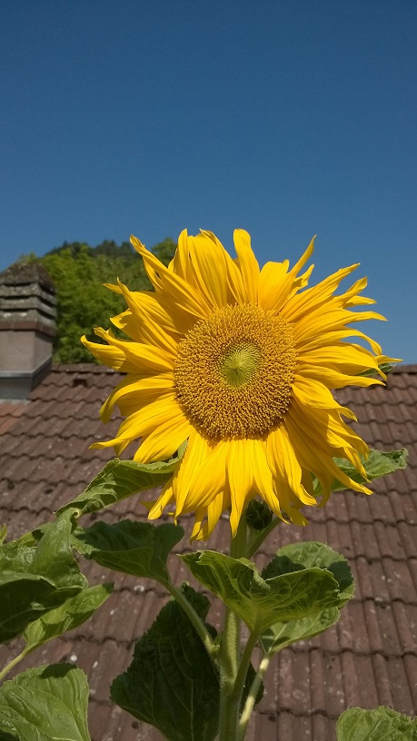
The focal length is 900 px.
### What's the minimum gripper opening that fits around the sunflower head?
Looks like 25.8 cm.

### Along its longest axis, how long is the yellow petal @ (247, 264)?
6.8 cm end to end.

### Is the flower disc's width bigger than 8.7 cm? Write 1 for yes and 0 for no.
1

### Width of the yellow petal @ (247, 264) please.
Around 1.6 cm across.

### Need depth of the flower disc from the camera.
About 77.3 cm.

